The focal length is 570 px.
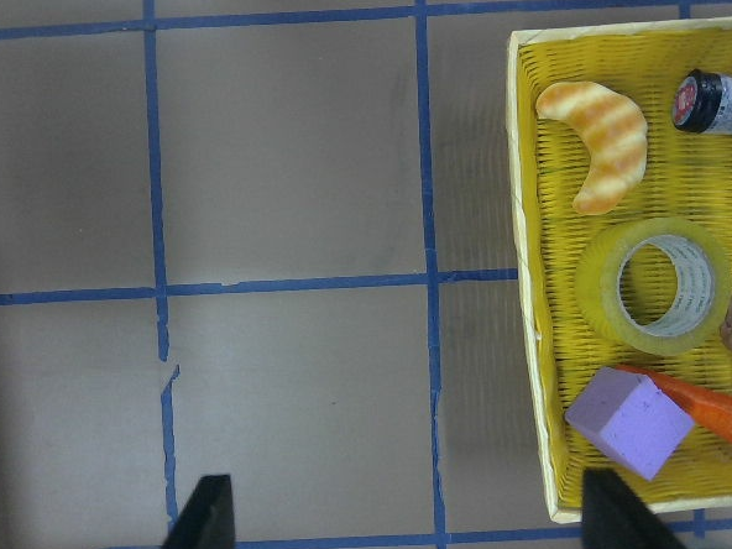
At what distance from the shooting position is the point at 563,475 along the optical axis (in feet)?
1.55

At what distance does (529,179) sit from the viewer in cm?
47.7

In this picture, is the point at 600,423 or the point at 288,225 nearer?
the point at 600,423

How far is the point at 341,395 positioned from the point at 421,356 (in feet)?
0.26

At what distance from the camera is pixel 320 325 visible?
0.52 m

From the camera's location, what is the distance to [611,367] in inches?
19.46

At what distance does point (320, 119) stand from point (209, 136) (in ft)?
0.33

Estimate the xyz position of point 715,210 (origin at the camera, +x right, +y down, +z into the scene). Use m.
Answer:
(0.310, -0.057, 0.512)

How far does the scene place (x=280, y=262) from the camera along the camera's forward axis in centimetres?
51.5

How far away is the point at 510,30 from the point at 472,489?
0.41 m

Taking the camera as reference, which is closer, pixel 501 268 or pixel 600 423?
pixel 600 423

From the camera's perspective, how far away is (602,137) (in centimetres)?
47.2

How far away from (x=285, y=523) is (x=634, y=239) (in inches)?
15.37

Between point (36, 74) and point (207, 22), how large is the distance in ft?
0.53

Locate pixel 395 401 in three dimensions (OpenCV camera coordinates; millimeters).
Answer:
(26, 115, 518)

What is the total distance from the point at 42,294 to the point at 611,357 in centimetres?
51.4

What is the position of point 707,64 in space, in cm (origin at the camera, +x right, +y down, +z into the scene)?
(28.8, -17.7, 48.6)

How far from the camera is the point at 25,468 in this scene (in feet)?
1.71

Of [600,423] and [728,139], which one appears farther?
[728,139]

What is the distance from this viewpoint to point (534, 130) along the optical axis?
0.50 metres

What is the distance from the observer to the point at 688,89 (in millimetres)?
475
